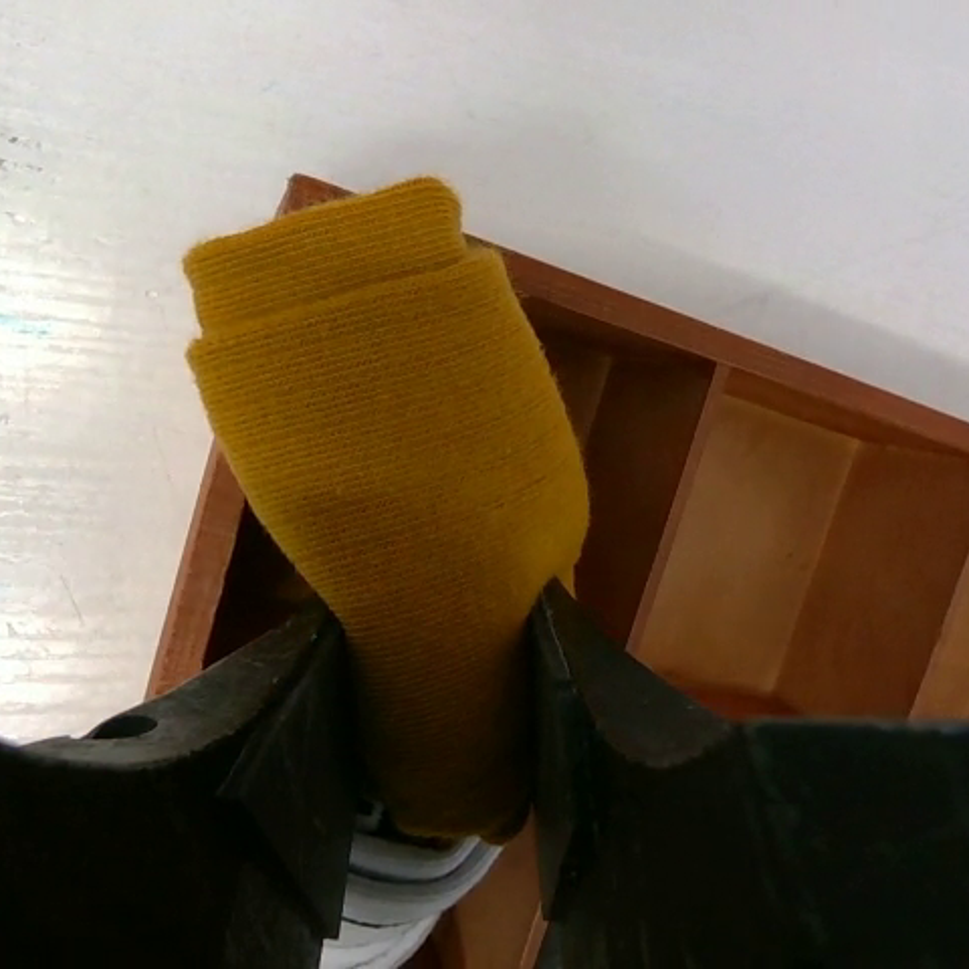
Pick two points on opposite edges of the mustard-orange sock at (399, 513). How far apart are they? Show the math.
Physical span ~ 4.6 cm
Endpoints: (292, 562), (573, 435)
Apparent span = sqrt((573 - 292)**2 + (562 - 435)**2) = 308 px
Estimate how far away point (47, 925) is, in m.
0.03
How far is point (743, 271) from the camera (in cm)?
21.2
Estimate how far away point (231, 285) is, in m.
0.10
